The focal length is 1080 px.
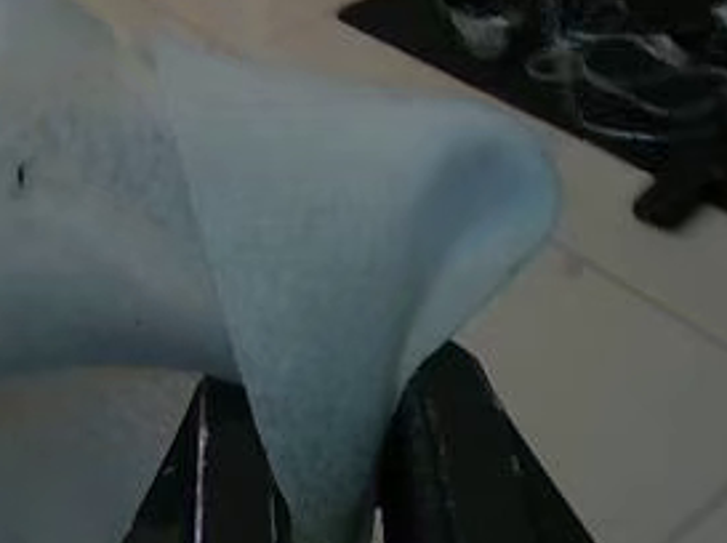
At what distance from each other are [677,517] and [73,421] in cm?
98.0

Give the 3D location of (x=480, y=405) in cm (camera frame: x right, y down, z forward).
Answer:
(0.9, 1.0, 8.8)

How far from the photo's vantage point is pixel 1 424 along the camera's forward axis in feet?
0.38

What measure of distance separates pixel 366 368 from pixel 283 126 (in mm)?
23

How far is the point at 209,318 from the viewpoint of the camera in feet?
0.28

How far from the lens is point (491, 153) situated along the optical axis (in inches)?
3.92

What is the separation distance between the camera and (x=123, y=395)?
10.8 cm

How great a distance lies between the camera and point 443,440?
83 mm

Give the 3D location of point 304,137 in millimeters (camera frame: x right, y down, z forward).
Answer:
(-5, -12, 93)

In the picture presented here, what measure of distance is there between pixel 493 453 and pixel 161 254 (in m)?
0.03

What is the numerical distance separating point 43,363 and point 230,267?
2.3 cm

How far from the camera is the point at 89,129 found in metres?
0.10

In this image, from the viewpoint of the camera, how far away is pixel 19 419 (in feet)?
0.37

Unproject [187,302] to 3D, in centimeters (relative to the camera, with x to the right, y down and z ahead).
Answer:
(-1.4, 0.2, 8.6)

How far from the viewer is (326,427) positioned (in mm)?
84

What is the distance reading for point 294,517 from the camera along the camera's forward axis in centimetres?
8.2
